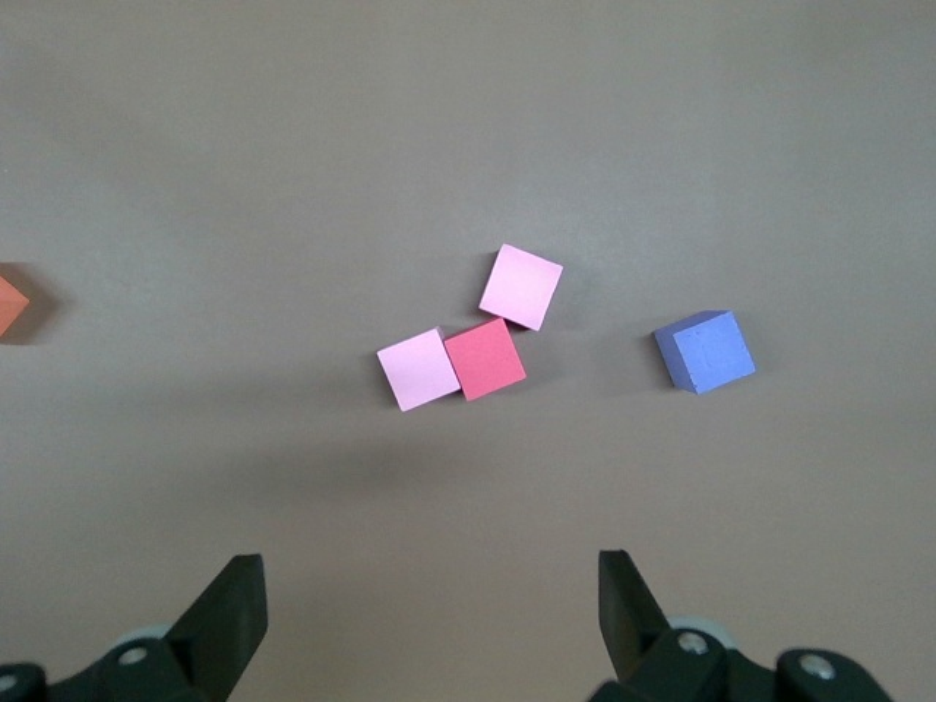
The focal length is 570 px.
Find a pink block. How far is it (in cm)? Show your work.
Location: (524, 278)
Edges: (509, 317), (533, 254)
Apparent size = sqrt((533 - 509)^2 + (317 - 254)^2) = 67 px
Physical size ≈ 6.1 cm
Depth = focal length * physical size / apparent size = 570 * 6.1 / 67 = 51.9 cm
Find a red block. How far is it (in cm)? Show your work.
Location: (483, 351)
Edges: (472, 329), (497, 390)
Apparent size = sqrt((497 - 472)^2 + (390 - 329)^2) = 66 px
Physical size ≈ 6.0 cm
Depth = focal length * physical size / apparent size = 570 * 6.0 / 66 = 51.8 cm
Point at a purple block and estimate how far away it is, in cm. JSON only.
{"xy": [704, 347], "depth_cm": 51.5}
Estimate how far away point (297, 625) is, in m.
0.602
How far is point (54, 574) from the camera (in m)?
0.598
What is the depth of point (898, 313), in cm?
57.3
